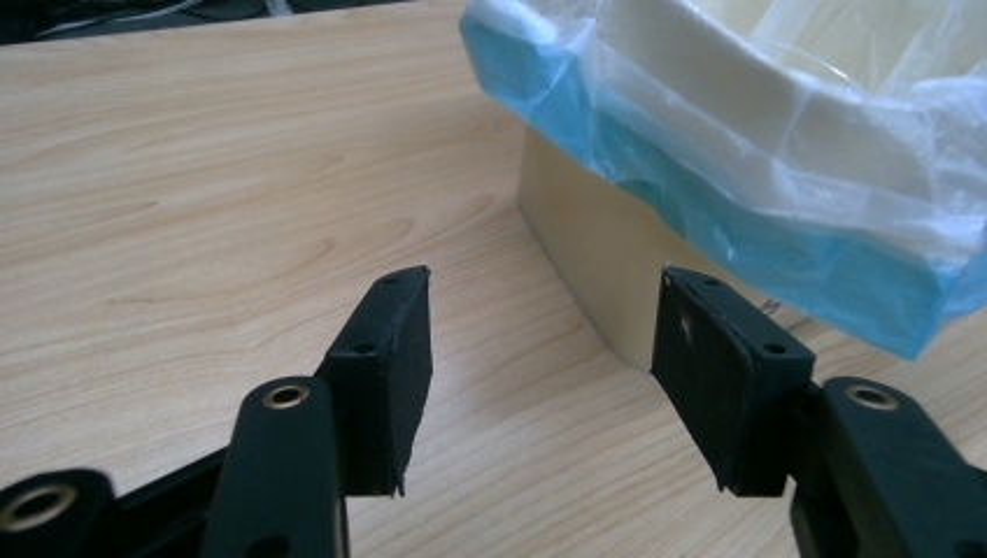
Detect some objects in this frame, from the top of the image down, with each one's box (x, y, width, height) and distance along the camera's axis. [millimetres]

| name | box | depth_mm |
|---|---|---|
| blue white plastic bag | [461, 0, 526, 358] | 118 |
| beige trash bin | [519, 128, 291, 242] | 213 |

